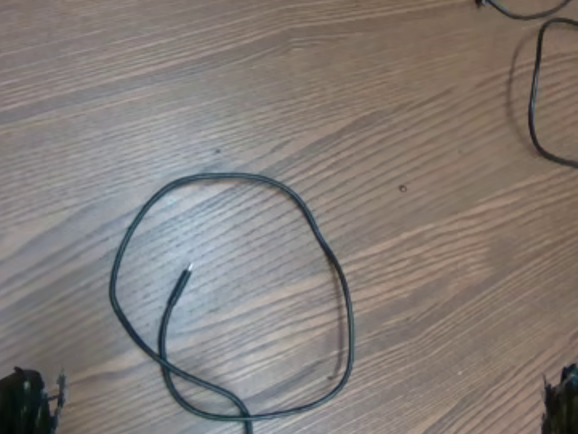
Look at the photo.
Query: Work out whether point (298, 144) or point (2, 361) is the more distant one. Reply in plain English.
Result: Point (298, 144), it's more distant.
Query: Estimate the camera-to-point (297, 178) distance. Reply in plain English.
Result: Around 47.1 centimetres.
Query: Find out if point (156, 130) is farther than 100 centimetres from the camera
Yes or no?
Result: No.
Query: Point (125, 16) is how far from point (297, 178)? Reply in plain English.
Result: Looks like 20.3 centimetres.
